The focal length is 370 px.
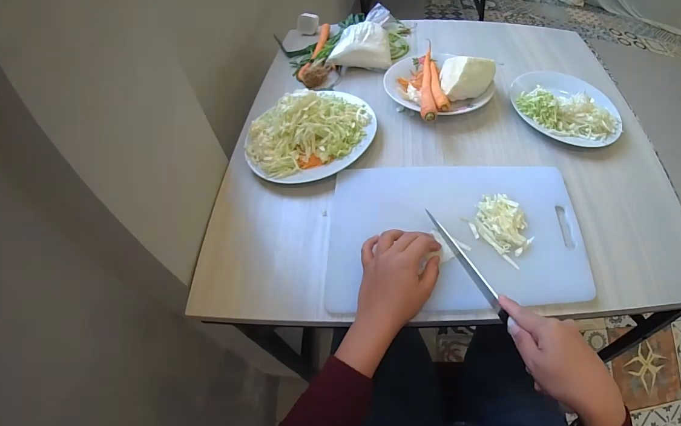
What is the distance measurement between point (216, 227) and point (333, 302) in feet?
0.770

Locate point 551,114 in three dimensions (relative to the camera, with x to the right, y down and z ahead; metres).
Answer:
(0.353, -0.178, 0.550)

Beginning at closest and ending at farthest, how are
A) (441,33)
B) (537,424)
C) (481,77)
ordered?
(537,424) → (481,77) → (441,33)

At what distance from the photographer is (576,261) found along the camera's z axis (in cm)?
41.8

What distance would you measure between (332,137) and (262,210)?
157 mm

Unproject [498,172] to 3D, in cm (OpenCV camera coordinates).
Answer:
(23.8, -6.5, 53.1)

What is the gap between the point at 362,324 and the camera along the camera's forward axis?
39.3 centimetres

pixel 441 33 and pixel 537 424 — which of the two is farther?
pixel 441 33

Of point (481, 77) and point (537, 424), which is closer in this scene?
point (537, 424)

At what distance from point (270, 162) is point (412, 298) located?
31.5 centimetres

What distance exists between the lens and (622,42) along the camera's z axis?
201.8 cm

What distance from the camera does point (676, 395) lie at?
29.37 inches

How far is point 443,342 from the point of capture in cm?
108.1

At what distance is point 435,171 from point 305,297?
0.269 metres

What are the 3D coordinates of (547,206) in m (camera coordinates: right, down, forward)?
(0.293, -0.015, 0.476)

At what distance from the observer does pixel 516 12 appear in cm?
240.7

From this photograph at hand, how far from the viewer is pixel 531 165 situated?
534mm

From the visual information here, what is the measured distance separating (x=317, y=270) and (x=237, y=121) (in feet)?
1.293

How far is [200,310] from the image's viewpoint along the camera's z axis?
481mm

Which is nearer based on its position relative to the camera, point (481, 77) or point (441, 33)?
point (481, 77)

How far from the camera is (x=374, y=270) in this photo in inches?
16.79

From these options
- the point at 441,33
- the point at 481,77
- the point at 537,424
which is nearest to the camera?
the point at 537,424

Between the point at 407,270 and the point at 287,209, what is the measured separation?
0.230 metres
